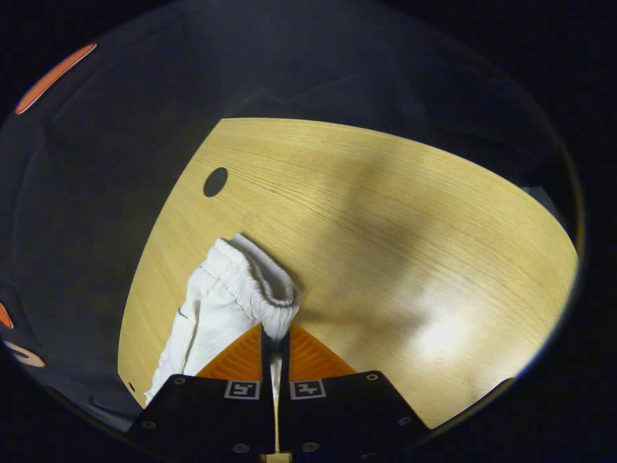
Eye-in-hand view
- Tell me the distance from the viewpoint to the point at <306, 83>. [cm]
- 37.4cm.
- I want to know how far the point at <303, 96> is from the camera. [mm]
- 402mm.
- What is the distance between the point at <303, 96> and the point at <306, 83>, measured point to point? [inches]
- 1.7in.
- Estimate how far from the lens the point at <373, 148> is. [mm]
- 206mm.
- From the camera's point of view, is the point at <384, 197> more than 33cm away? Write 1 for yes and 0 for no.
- 0
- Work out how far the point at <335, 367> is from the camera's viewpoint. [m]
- 0.083m.
